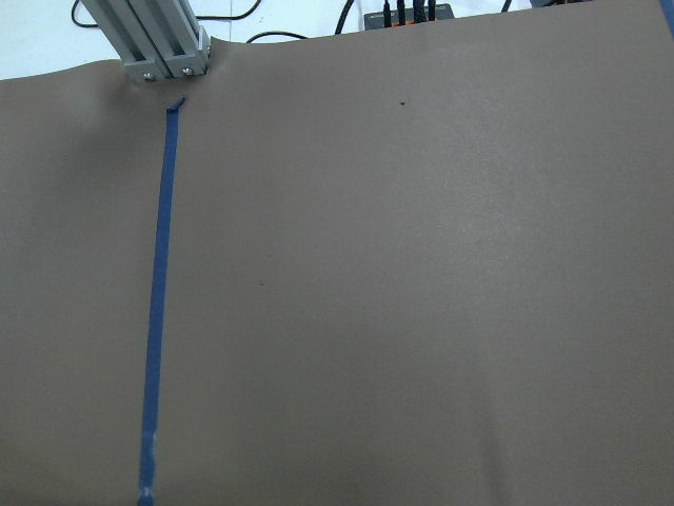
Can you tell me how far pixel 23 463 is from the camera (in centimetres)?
30.6

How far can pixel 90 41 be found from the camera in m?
0.59

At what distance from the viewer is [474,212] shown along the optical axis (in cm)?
33.7

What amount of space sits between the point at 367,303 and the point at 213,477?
14.1 cm

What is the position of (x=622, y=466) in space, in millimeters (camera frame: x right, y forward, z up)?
(159, 270, -120)

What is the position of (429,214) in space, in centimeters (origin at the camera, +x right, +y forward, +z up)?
(6.3, 34.0, 2.6)

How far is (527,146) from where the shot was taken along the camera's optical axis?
0.35 m

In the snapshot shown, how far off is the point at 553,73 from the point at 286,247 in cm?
24.3

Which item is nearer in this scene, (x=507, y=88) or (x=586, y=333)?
(x=586, y=333)

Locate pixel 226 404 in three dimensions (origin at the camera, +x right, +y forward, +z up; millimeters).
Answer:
(-70, 307, -96)

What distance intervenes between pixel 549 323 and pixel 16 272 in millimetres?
375

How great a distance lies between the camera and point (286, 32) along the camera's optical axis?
55.6 cm

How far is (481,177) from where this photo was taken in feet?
1.14

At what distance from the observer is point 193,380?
1.033 feet

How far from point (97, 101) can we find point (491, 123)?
323 mm

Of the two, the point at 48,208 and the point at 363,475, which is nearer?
the point at 363,475

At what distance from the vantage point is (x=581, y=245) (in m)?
0.32

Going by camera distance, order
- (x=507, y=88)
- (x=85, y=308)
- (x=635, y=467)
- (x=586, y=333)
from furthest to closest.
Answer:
1. (x=507, y=88)
2. (x=85, y=308)
3. (x=586, y=333)
4. (x=635, y=467)

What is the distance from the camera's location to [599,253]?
12.48 inches

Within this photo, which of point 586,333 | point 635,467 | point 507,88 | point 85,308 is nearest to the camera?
point 635,467

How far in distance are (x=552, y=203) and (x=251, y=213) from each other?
0.21 m

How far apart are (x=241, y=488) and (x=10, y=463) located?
0.15 metres

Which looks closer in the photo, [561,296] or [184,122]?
[561,296]
